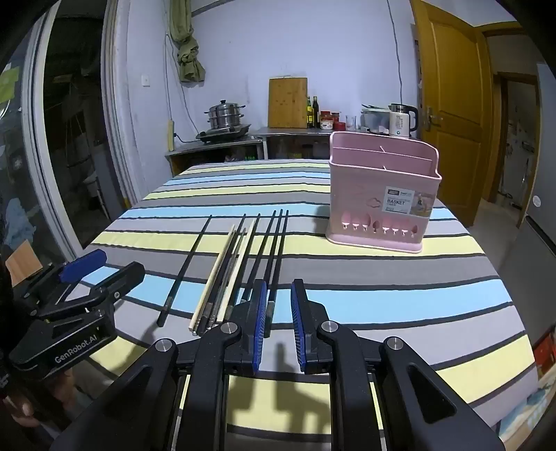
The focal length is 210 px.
Pick the farther one: point 108,150 or point 434,261.
point 108,150

Find the distance between point 221,83 and the camera. In m, please.
1.45

Length of the straight line joining point 306,116 and point 108,150? In m, please.
1.67

Estimate the camera's range to point 193,101. In m, please.
1.55

Roughly how far is point 434,261 from point 193,101 in the actual scene? In m, please.
2.04

